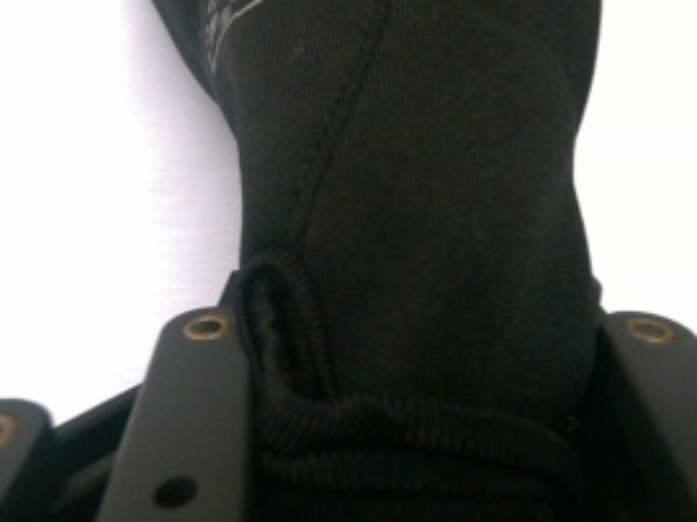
Input: Is the point at (479, 122) less than 5 centimetres from the camera? Yes or no?
Output: no
Input: What is the direct line distance between the glove near (420, 191) and the point at (456, 37) in centimetres?
Output: approx. 2 centimetres
Input: The glove near (420, 191) — depth in centimetres?
Output: approx. 7 centimetres
Input: Give me the range from the camera to the point at (456, 37). Give it in centimetres.
Output: approx. 8 centimetres
Input: So how far is the point at (441, 181) from the point at (379, 155) in centimetres?
Output: approx. 1 centimetre
Input: How far into the scene is the point at (379, 155), counting from the camera in centimetres?
Output: approx. 8 centimetres
Input: depth from camera for the point at (423, 443)
Give it in centimetres.
Output: approx. 6 centimetres
Input: How far do you reckon the point at (423, 443) is from the point at (479, 122) in centimetres?
Output: approx. 4 centimetres
